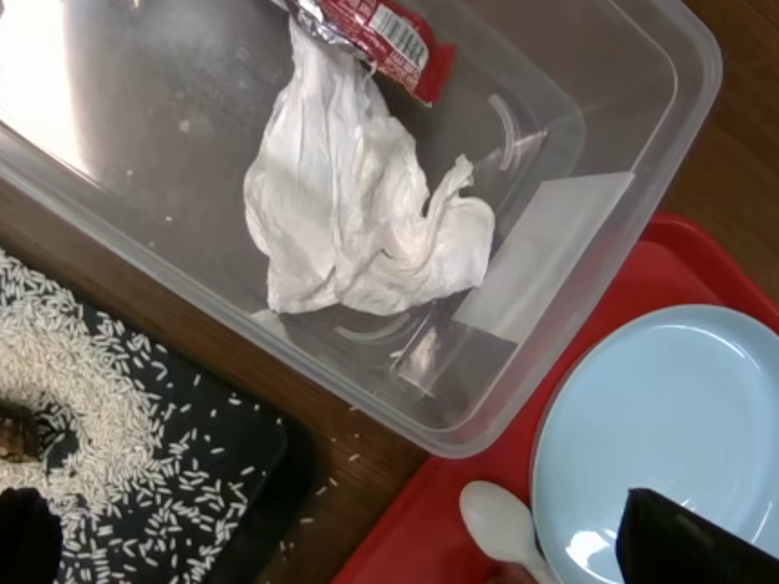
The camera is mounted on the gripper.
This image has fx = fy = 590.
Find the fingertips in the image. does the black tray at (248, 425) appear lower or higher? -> higher
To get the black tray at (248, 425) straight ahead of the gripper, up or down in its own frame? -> down
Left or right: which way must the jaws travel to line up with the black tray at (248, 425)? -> left
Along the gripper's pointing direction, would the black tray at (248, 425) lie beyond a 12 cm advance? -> yep
